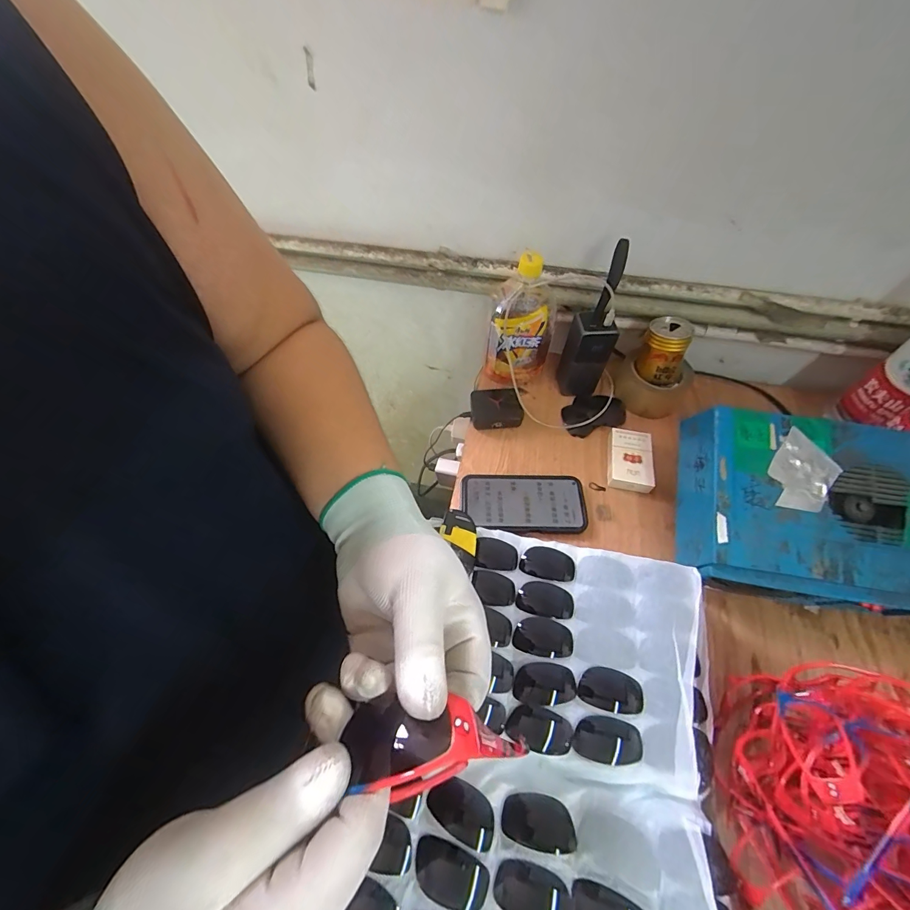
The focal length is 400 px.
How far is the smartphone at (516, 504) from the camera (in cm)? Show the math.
Edge pixels: (459, 505), (586, 507)
Physical size across the line of sight ≈ 16.8 cm
Apparent size = √((586 - 459)² + (507 - 505)²) = 127 px
Depth = focal length · physical size / apparent size = 400 · 16.8 / 127 = 52.9 cm
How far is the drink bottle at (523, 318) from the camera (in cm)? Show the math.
Edge pixels: (532, 250), (510, 386)
Physical size across the line of sight ≈ 19.9 cm
Apparent size = √((532 - 510)² + (386 - 250)²) = 138 px
Depth = focal length · physical size / apparent size = 400 · 19.9 / 138 = 57.7 cm
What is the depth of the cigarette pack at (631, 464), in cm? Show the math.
Edge pixels: (631, 430), (631, 491)
Physical size across the line of sight ≈ 8.6 cm
Apparent size = 491 - 430 = 61 px
Depth = focal length · physical size / apparent size = 400 · 8.6 / 61 = 56.4 cm
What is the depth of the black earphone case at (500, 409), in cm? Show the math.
Edge pixels: (470, 412), (523, 412)
Physical size across the line of sight ≈ 8.2 cm
Apparent size = 523 - 470 = 53 px
Depth = focal length · physical size / apparent size = 400 · 8.2 / 53 = 61.9 cm
